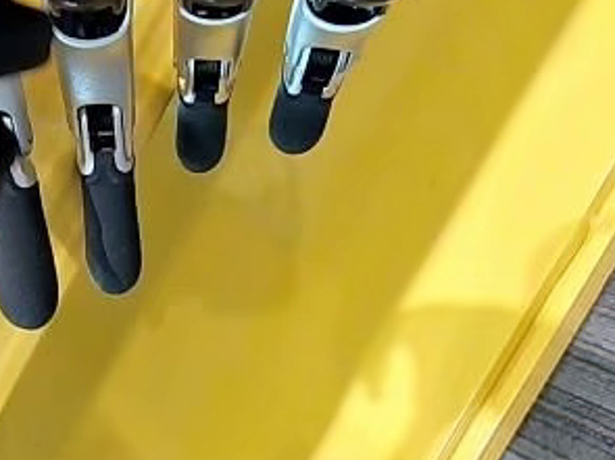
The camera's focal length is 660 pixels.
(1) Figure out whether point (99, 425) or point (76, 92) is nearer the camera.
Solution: Point (76, 92)
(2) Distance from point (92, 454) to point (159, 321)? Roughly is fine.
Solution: 0.12 meters
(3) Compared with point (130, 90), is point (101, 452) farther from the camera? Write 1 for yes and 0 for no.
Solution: 1
